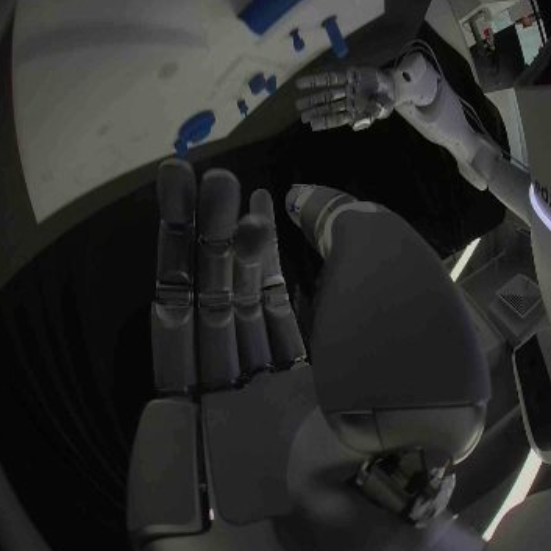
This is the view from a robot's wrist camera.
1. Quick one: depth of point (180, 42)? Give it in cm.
10.9 cm
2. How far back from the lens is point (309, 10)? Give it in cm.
14.2 cm
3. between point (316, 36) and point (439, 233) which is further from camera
point (439, 233)
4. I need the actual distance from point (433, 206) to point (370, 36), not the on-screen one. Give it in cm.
113.7 cm
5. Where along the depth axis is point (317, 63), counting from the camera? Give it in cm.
29.8 cm
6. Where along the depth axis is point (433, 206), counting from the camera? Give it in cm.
104.8 cm
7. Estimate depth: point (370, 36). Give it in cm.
26.1 cm
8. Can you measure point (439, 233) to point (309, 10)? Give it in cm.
143.1 cm
